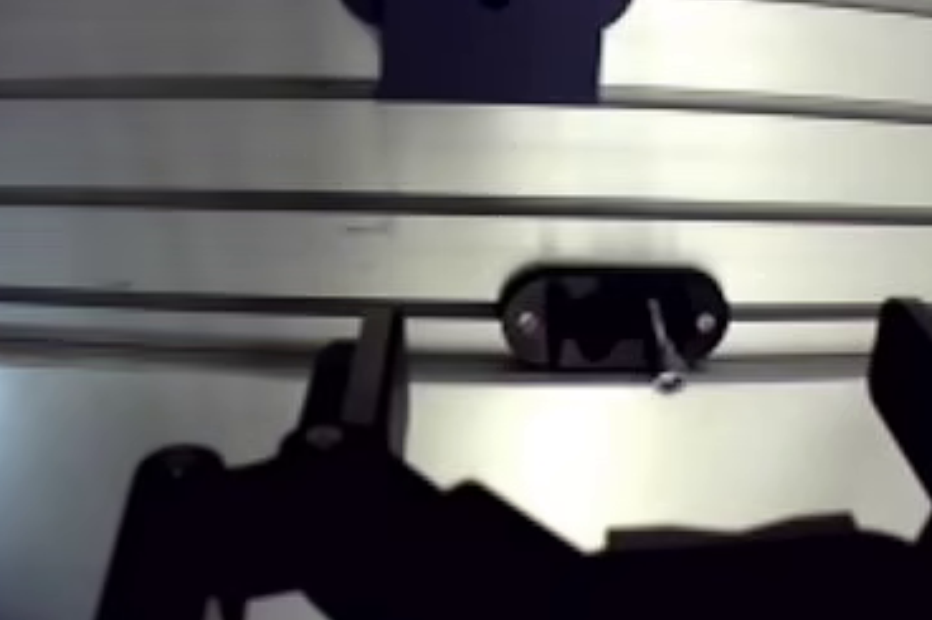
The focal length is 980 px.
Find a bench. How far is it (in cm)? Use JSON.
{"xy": [39, 150], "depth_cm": 39.9}
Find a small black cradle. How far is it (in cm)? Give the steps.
Location: (571, 315)
Opposite edges: (500, 320), (730, 320)
Apparent size = 730 - 500 = 230 px
Real size ≈ 10.5 cm
Depth = focal length * real size / apparent size = 980 * 10.5 / 230 = 44.7 cm
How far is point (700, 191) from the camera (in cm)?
41.8
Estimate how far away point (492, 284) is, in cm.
43.0
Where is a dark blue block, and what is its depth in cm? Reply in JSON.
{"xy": [495, 49], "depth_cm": 32.2}
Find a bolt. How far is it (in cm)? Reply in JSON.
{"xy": [669, 380], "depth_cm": 42.7}
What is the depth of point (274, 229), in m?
0.417
